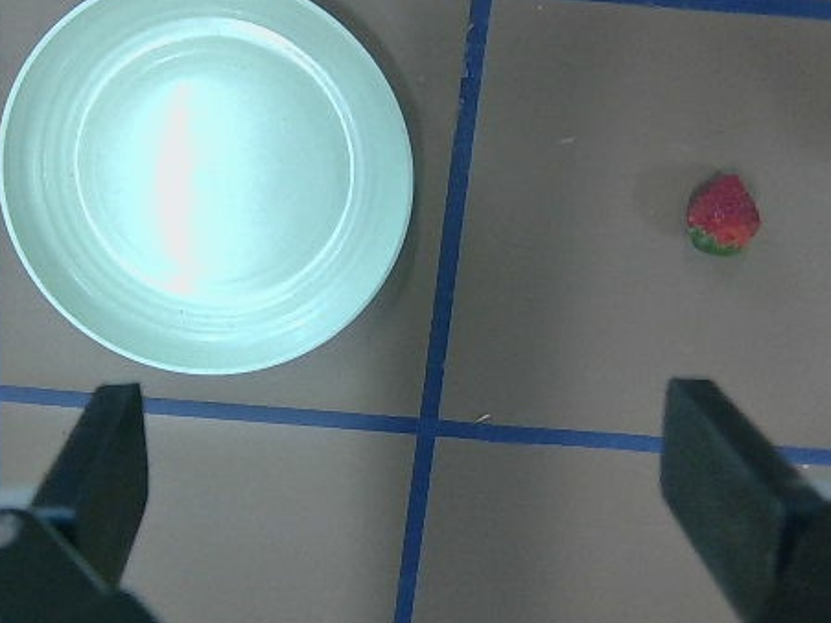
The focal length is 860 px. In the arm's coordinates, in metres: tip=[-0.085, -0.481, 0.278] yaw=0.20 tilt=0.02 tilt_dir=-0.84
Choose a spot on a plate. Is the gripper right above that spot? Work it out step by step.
Plate: at (205, 153)
Where the gripper would land: (371, 148)
Offset right in the image ~ -0.081 m
Offset up in the image ~ -0.002 m
Image right, in the arm's axes = (cos(yaw), sin(yaw)) = (cos(0.20), sin(0.20)) = (0.980, 0.199)
Image up, in the arm's axes = (-sin(yaw), cos(yaw)) = (-0.199, 0.980)
Move = offset right * image right + offset up * image up = -0.081 * (0.980, 0.199) + (-0.002) * (-0.199, 0.980) = (-0.079, -0.018) m
New position = tip + move = (-0.085, -0.481) + (-0.079, -0.018) = (-0.164, -0.499) m
Distance to move = sqrt((-0.079)**2 + (-0.018)**2) = 0.081 m
Lined up (within 0.02 m)? 0.081 >= 0.02, so no
